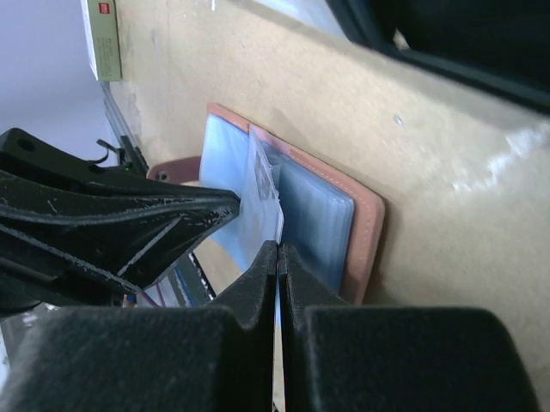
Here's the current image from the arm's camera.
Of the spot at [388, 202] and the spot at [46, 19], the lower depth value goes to the spot at [388, 202].
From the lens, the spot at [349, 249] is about 5 in away.
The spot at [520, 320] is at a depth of 3 in.
